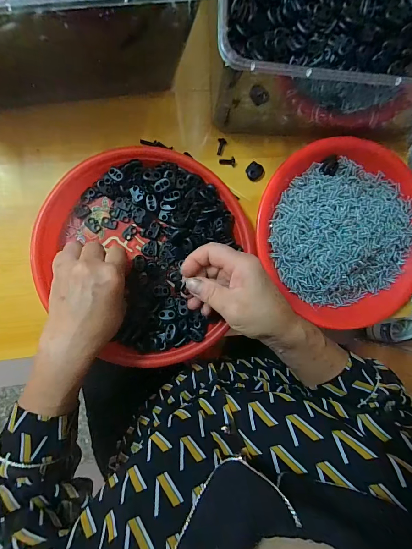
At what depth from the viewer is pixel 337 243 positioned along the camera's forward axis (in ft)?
1.179

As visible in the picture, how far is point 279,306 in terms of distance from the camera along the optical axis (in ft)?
0.898

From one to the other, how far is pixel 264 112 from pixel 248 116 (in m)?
0.018

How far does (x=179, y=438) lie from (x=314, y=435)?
0.112 metres

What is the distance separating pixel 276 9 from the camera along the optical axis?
0.367 m

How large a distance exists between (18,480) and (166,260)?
0.835 feet

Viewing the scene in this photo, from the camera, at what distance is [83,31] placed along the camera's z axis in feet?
1.085

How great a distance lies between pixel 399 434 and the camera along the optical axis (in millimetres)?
249

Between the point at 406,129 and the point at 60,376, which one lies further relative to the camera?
the point at 406,129

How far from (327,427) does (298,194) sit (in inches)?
10.17

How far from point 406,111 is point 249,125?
7.55 inches

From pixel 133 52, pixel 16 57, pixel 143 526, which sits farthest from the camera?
pixel 133 52

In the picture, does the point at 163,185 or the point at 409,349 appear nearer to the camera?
the point at 163,185

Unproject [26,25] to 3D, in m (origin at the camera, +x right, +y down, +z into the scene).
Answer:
(-0.167, -0.231, 0.304)

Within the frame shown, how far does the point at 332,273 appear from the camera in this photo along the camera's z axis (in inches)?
14.35

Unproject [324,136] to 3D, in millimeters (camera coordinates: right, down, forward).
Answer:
(138, -160, 372)

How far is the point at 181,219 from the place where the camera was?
35.2 centimetres

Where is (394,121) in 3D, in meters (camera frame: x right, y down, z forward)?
(0.230, -0.185, 0.390)

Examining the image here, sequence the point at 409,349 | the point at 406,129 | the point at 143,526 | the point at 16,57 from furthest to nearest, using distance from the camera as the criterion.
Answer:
1. the point at 409,349
2. the point at 406,129
3. the point at 16,57
4. the point at 143,526

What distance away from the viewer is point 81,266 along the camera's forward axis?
0.913 feet

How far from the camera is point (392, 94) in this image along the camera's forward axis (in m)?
0.383

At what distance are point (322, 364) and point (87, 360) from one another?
0.772 feet

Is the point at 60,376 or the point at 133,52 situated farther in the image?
the point at 133,52
